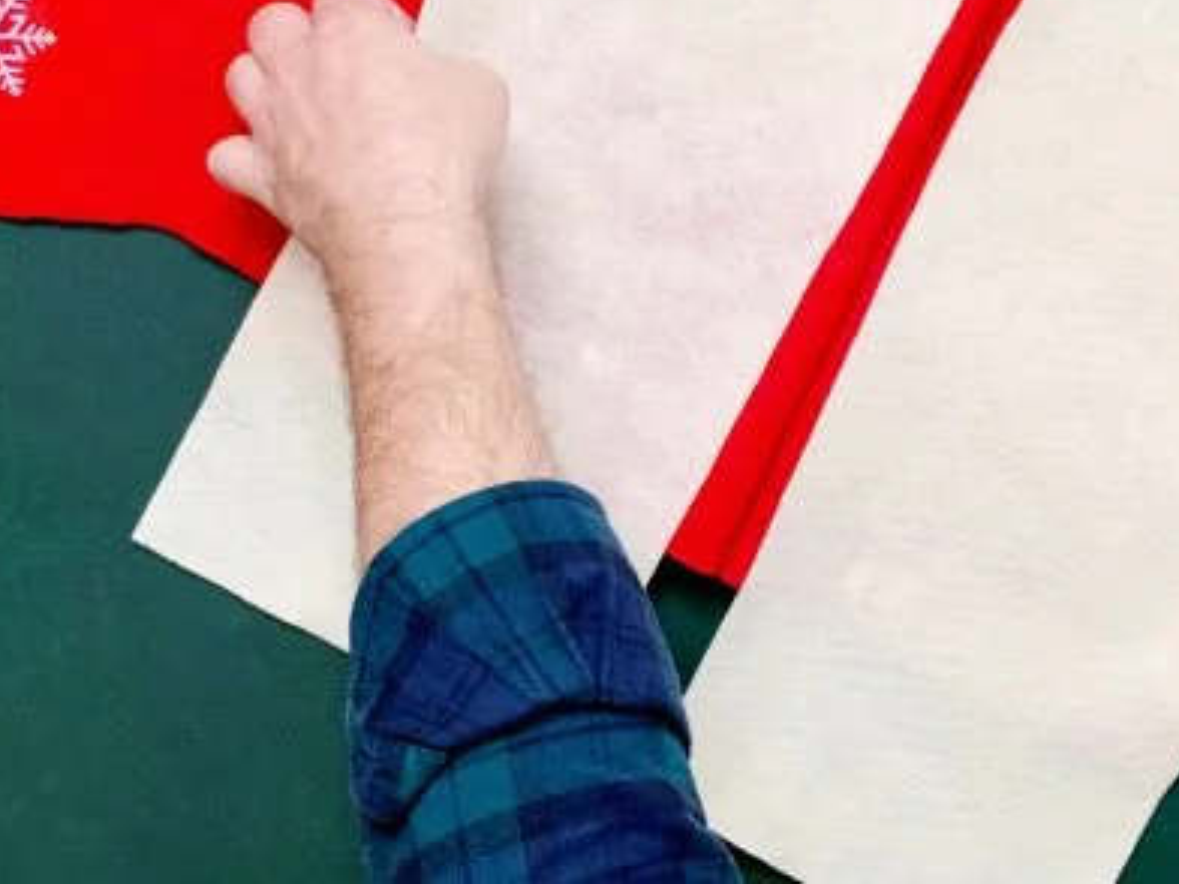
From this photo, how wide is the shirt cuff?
12.3 cm
